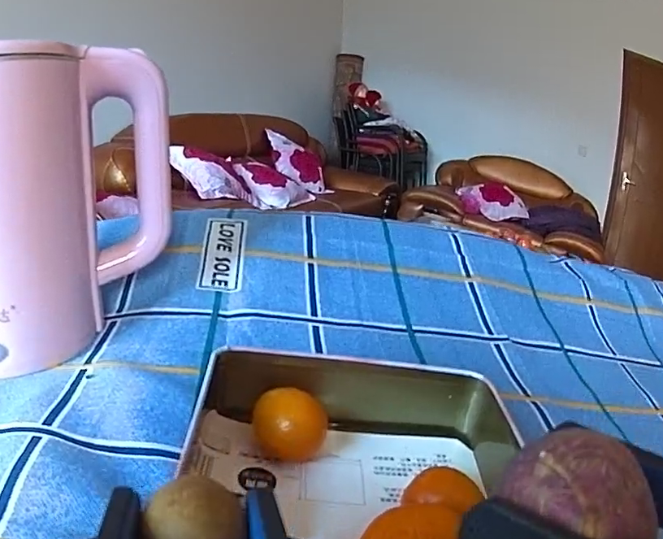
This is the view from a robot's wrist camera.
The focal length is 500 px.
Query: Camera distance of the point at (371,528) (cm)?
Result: 15.9
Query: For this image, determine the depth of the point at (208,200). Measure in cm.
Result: 219.4
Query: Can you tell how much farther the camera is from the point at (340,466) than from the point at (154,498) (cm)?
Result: 14.2
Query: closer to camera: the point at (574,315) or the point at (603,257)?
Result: point at (574,315)
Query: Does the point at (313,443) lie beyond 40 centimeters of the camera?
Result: no
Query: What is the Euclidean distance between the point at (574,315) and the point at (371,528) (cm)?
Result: 40.1
